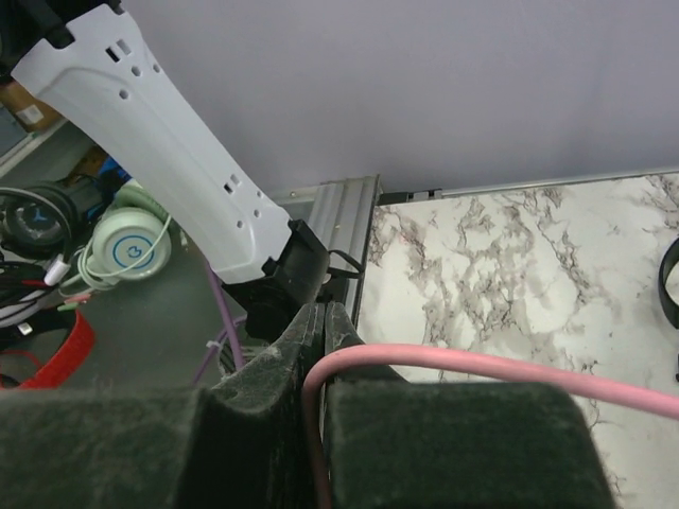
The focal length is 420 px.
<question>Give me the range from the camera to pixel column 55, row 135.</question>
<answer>Approximately 2.061 metres.</answer>
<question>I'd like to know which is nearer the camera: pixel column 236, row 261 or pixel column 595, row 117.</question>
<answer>Pixel column 236, row 261.</answer>
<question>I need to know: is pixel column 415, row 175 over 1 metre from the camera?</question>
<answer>Nope.</answer>
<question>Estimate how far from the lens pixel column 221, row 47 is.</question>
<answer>Approximately 0.520 metres.</answer>
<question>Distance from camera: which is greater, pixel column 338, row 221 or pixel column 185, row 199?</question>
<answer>Pixel column 338, row 221.</answer>
